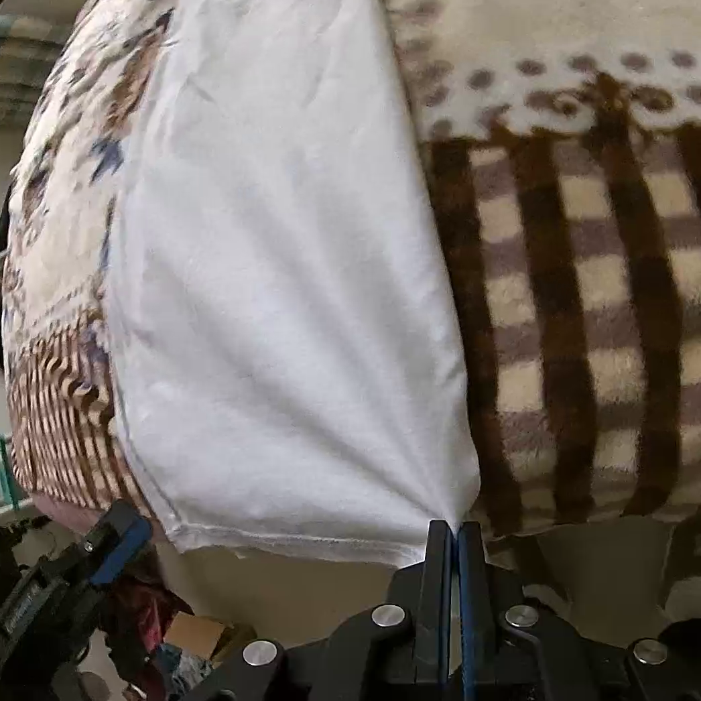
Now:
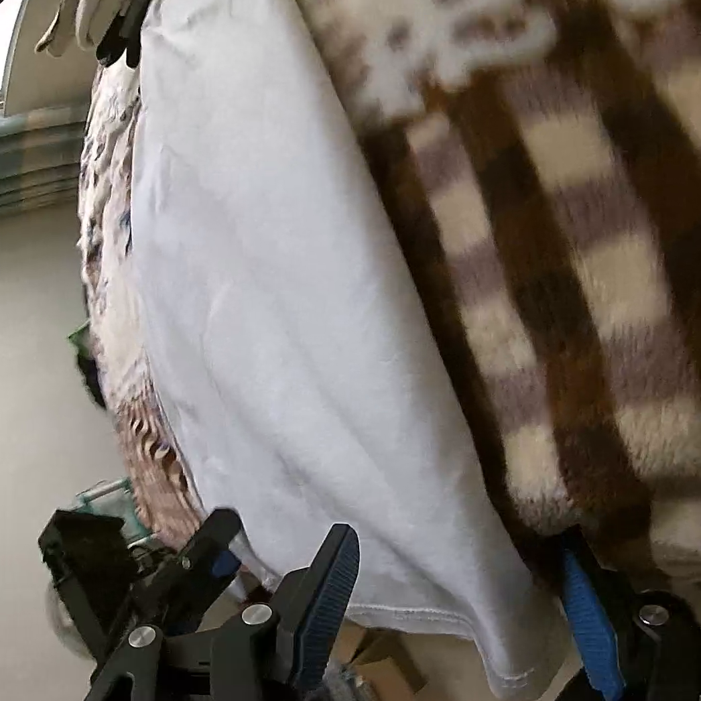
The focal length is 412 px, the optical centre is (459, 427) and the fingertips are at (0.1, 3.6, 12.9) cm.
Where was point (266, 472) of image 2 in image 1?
[225, 392]
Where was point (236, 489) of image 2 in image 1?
[179, 414]
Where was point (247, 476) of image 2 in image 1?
[199, 398]
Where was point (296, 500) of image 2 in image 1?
[255, 420]
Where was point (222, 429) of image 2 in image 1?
[183, 351]
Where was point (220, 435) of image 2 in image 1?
[178, 358]
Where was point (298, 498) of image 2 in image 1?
[258, 417]
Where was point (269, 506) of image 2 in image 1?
[217, 430]
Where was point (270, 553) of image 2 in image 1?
[199, 482]
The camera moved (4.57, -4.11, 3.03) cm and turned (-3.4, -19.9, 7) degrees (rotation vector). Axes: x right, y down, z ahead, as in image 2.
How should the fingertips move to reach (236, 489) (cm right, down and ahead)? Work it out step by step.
Same point in image 1: (179, 414)
Lens distortion: large, but it has little effect on this depth
Corrected for the turn = (179, 414) rotated by (3.4, 19.9, -7) degrees = (353, 414)
Shift in x = 353 - 236 = 117 px
Pixels from centre = 353 - 459 = -106 px
Depth = (focal length * move right - pixels from centre * move ahead) / shift = (412 * 4.57 - (-106) * 3.03) / 117 = (1882.84 - (-321.18)) / 117 = 2204.02 / 117 = 18.8 cm
Right of the camera ~ -11.4 cm
Down from the camera ~ 3.2 cm
Offset = (right, down, depth) - fingertips = (-11.4, 3.2, 18.8) - (0.1, 3.6, 12.9) = (-11.5, -0.4, 5.9) cm
Between the fingers? no
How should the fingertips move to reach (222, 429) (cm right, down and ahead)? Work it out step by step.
Same point in image 1: (183, 351)
Lens distortion: large, but it has little effect on this depth
Corrected for the turn = (183, 351) rotated by (3.4, 19.9, -7) degrees = (348, 360)
Shift in x = 348 - 222 = 126 px
Pixels from centre = 348 - 459 = -111 px
Depth = (focal length * move right - pixels from centre * move ahead) / shift = (412 * 4.57 - (-111) * 3.03) / 126 = (1882.84 - (-336.33)) / 126 = 2219.17 / 126 = 17.6 cm
Right of the camera ~ -11.5 cm
Down from the camera ~ 0.1 cm
Offset = (right, down, depth) - fingertips = (-11.5, 0.1, 17.6) - (0.1, 3.6, 12.9) = (-11.6, -3.5, 4.7) cm
Between the fingers? no
